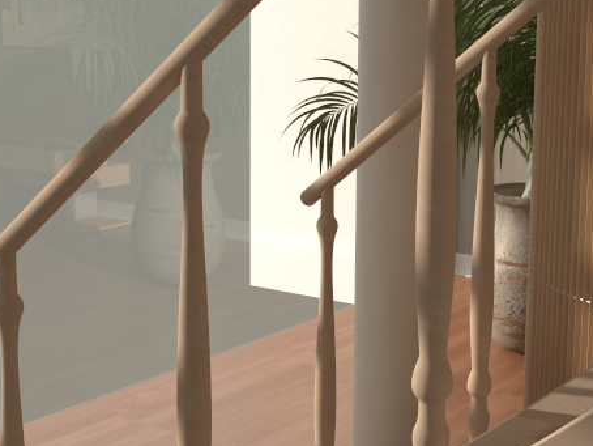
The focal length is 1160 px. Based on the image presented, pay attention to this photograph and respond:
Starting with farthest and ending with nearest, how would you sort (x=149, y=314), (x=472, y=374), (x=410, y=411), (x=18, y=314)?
(x=149, y=314) → (x=410, y=411) → (x=472, y=374) → (x=18, y=314)

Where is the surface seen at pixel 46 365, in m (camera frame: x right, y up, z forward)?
(-0.92, -0.52, 4.40)

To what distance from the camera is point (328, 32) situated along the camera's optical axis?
555 cm

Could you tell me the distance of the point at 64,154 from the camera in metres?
4.34

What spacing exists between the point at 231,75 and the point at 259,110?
0.82 feet

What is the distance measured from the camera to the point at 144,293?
15.6 ft

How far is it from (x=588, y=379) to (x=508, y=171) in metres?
4.88

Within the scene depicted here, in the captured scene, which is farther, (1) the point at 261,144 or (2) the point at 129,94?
(1) the point at 261,144

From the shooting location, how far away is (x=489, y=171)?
2461 mm

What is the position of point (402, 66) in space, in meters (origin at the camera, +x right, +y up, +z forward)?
(0.26, 0.39, 2.86)

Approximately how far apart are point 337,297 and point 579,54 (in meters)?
3.37

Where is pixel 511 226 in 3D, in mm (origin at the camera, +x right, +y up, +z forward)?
(943, -18, 5029)

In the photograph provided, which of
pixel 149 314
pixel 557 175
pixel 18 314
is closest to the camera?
pixel 18 314

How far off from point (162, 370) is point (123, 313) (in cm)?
36

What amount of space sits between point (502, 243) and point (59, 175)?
135 inches

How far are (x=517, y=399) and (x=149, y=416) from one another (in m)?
1.43

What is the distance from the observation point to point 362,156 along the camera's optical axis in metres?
2.65

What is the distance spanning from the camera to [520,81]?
4.82 m

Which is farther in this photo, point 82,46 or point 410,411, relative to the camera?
point 82,46

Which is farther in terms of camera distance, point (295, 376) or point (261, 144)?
point (261, 144)

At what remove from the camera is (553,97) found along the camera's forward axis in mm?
2741

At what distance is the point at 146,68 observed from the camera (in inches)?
182

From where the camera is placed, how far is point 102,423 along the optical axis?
4.37m
